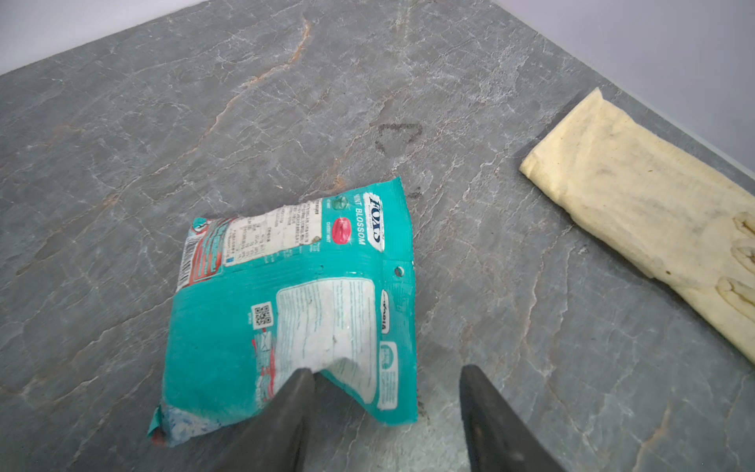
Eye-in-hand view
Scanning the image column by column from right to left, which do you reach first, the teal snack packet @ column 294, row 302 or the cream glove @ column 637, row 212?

The cream glove.

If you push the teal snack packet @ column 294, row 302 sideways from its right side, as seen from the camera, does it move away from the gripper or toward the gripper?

Away from the gripper.

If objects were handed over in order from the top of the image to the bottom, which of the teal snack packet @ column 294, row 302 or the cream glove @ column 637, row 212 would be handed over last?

The teal snack packet.

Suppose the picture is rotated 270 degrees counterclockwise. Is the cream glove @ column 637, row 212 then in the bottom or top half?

Bottom.

